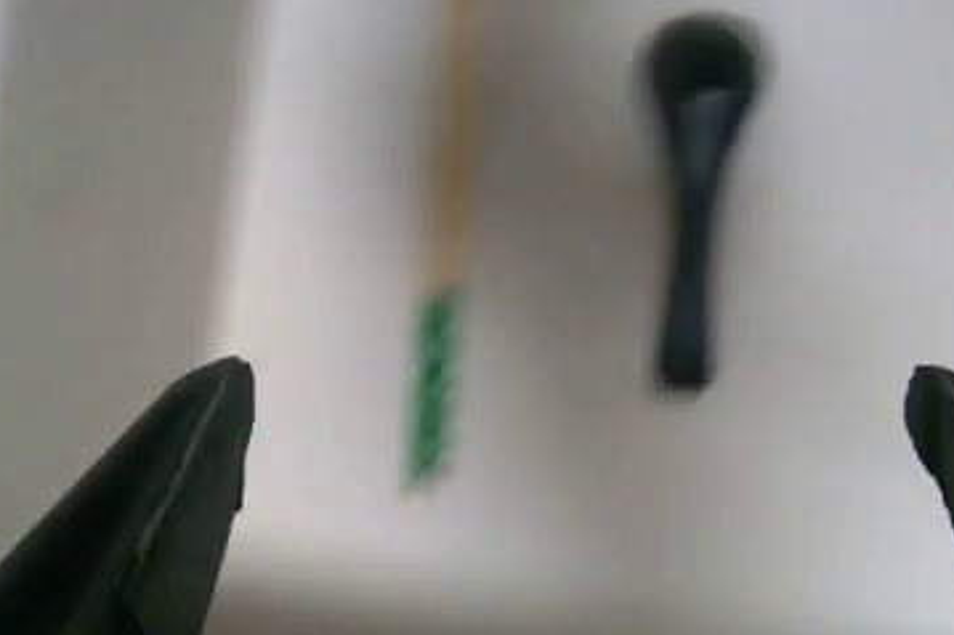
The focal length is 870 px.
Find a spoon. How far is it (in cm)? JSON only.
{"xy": [694, 200], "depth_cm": 31.9}
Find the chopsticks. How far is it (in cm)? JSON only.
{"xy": [445, 200], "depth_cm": 33.8}
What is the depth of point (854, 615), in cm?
31.0
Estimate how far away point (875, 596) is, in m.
0.31
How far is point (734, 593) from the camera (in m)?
0.32
